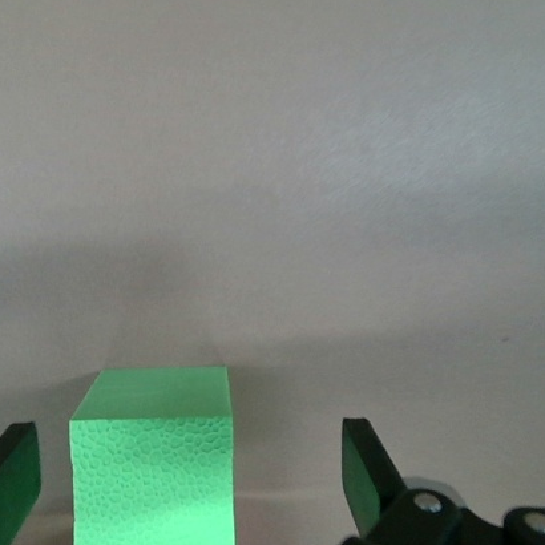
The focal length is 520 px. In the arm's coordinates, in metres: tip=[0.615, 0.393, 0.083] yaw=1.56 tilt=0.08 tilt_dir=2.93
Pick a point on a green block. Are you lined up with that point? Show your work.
Green block: pixel (152, 430)
Going straight down, the gripper lands at: (195, 389)
Gap right in the image: about -0.015 m
Gap up in the image: about -0.008 m
Image right, in the arm's axes = (cos(yaw), sin(yaw)) = (cos(1.56), sin(1.56)) = (0.011, 1.000)
Image up, in the arm's axes = (-sin(yaw), cos(yaw)) = (-1.000, 0.011)
Move = gap right * image right + gap up * image up = -0.015 * (0.011, 1.000) + (-0.008) * (-1.000, 0.011) = (0.008, -0.015) m
New position = tip + move = (0.615, 0.393) + (0.008, -0.015) = (0.623, 0.378) m
Length of the move = sqrt(0.008^2 + (-0.015)^2) = 0.017 m
Lined up (within 0.02 m)? 0.017 < 0.02, so yes
